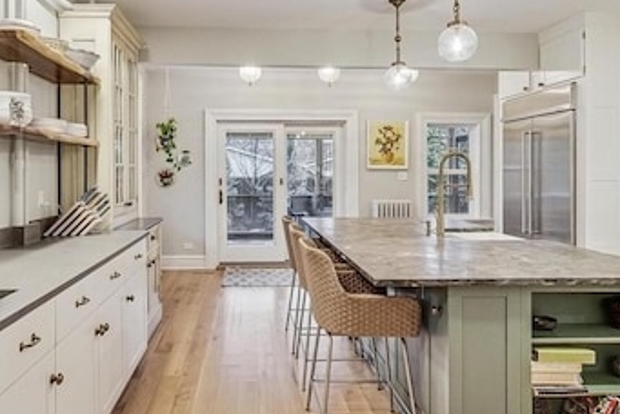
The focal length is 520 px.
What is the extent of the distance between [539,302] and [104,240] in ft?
7.10

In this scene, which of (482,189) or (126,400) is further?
(482,189)

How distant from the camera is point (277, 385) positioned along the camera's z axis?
311 centimetres

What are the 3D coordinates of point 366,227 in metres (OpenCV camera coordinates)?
(0.39, 0.14, 3.88)

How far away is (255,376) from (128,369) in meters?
0.81

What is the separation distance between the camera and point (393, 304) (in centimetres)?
228

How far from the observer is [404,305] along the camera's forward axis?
2.30 metres

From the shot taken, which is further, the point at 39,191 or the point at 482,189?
the point at 482,189

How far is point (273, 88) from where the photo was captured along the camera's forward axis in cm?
658

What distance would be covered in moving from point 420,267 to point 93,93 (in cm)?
242

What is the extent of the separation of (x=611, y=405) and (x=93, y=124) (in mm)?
3139

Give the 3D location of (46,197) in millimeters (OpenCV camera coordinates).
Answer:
(-1592, -62, 2998)

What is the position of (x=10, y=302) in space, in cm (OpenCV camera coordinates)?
(-89, 28, 148)

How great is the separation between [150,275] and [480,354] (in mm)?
2398

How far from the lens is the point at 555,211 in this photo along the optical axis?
4661 millimetres

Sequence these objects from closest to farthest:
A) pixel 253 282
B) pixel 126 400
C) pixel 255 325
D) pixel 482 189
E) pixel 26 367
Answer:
1. pixel 26 367
2. pixel 126 400
3. pixel 255 325
4. pixel 253 282
5. pixel 482 189

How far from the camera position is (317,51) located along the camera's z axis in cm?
448

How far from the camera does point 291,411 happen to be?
2786 millimetres

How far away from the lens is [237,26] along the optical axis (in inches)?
170

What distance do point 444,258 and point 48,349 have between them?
171cm

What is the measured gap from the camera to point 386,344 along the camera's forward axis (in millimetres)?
3059

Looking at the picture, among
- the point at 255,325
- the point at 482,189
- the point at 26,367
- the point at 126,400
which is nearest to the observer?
the point at 26,367

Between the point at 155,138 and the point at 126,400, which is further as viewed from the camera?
the point at 155,138
